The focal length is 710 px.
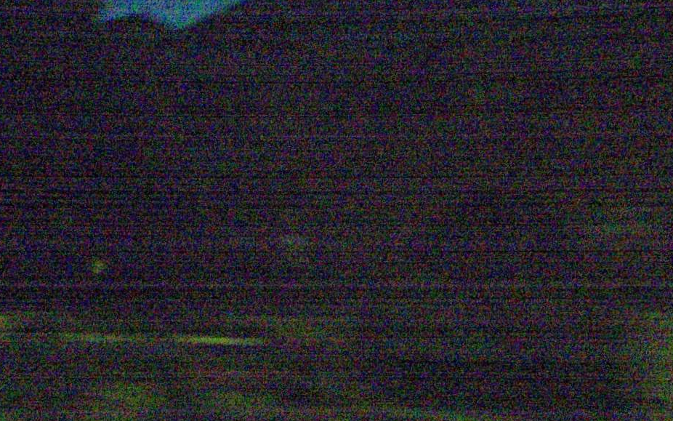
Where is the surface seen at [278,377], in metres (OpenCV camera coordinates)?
(-0.46, 1.29, 5.63)

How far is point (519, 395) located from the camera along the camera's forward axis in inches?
375

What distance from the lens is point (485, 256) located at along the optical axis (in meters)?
13.9

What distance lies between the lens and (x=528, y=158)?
13.5 meters

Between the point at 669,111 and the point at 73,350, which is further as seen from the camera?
the point at 669,111

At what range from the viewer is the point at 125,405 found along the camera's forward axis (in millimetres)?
5245

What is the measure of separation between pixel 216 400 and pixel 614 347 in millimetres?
9281

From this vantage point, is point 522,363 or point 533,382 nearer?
point 533,382

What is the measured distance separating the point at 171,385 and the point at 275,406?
90 centimetres

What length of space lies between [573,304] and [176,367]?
9477mm

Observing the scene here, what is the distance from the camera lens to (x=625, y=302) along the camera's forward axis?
12.3 metres

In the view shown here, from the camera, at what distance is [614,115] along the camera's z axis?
12895mm

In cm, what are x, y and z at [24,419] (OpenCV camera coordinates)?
(-265, 169, 574)

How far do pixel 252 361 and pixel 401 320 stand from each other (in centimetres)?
921

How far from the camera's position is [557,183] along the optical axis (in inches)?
522

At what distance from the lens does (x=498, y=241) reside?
1383 cm

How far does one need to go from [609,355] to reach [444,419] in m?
5.13

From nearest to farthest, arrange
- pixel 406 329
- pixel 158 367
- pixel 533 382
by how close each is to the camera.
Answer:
pixel 158 367 → pixel 533 382 → pixel 406 329

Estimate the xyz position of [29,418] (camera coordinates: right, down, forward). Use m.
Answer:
(-2.56, 1.65, 5.63)

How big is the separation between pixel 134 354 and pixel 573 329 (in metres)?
9.67

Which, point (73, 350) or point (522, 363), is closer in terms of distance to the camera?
point (73, 350)

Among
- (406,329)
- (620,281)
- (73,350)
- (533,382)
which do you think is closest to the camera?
(73,350)

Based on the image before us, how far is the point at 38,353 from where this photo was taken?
576 cm
